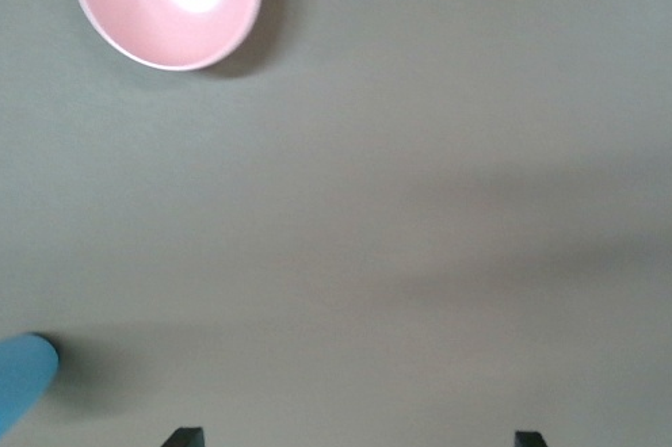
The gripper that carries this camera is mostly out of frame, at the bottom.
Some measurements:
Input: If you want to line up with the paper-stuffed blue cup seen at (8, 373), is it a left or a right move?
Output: Left, no doubt.
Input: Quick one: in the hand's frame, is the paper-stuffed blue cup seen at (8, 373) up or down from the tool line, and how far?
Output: Move 7.7 centimetres down.
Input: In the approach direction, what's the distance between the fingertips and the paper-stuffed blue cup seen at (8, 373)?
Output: Around 28.1 centimetres forward.
